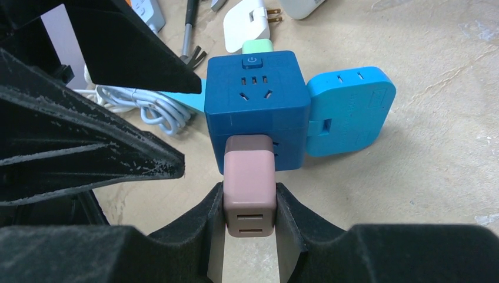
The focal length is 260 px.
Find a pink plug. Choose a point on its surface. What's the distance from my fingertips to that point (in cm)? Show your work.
Where the fingertips would meet: pixel (250, 190), depth ≈ 14.8 cm
Pink plug: pixel (250, 201), depth ≈ 11.7 cm
Forward = object depth - fingertip depth = 11.7 - 14.8 = -3.1 cm
Right of the fingertips ≈ 0.0 cm
Down from the fingertips ≈ 0.0 cm
Straight-line distance = sqrt(forward^2 + right^2 + down^2) = sqrt((-3.1)^2 + 0.0^2 + 0.0^2) = 3.1 cm
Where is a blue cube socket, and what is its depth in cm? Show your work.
Pixel: (257, 101)
Edge pixels: (206, 116), (309, 108)
Size in pixels = sqrt((309 - 206)^2 + (116 - 108)^2) = 103 px
Physical size ≈ 5.5 cm
Distance = focal length * physical size / size in pixels = 260 * 5.5 / 103 = 13.9 cm
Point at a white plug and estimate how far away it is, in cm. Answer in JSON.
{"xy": [246, 20], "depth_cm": 29.3}
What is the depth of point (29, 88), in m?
0.087
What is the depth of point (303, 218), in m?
0.090
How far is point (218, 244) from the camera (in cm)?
9.3
